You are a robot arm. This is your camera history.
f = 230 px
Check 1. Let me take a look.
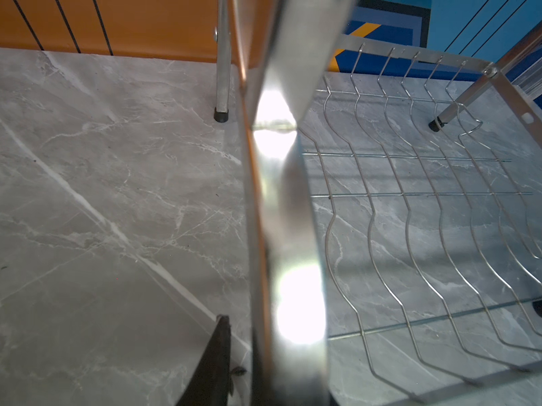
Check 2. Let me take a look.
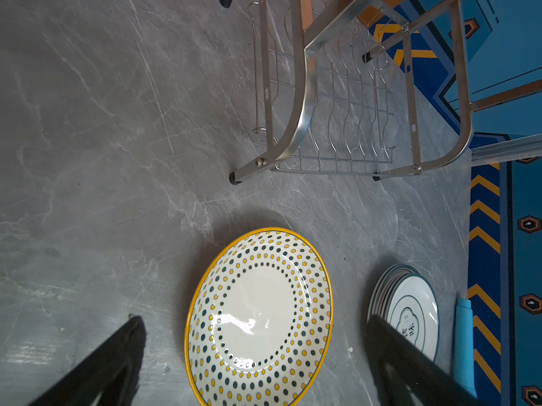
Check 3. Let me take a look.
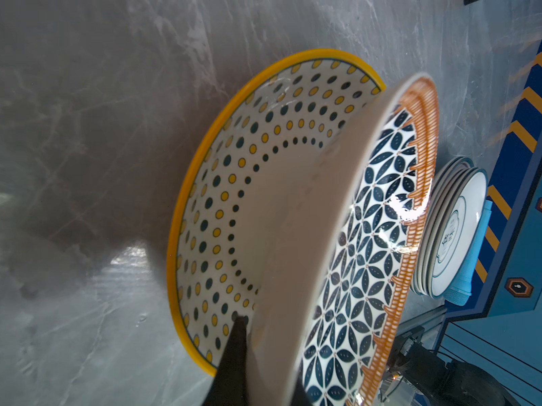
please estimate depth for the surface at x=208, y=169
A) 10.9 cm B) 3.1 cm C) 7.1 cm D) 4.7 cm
A) 10.9 cm
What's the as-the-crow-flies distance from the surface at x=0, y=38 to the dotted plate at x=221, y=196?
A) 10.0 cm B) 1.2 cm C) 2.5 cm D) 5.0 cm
A) 10.0 cm
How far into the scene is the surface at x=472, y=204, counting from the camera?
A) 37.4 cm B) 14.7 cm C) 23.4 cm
A) 37.4 cm
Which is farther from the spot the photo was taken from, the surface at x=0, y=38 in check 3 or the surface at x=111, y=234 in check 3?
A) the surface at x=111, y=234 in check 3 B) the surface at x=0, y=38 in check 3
A) the surface at x=111, y=234 in check 3
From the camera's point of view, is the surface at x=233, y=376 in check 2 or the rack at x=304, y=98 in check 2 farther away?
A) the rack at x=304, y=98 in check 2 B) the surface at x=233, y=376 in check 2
B) the surface at x=233, y=376 in check 2
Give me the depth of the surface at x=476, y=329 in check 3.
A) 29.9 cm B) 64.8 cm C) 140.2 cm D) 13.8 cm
B) 64.8 cm
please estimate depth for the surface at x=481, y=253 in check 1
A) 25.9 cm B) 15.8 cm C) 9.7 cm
A) 25.9 cm
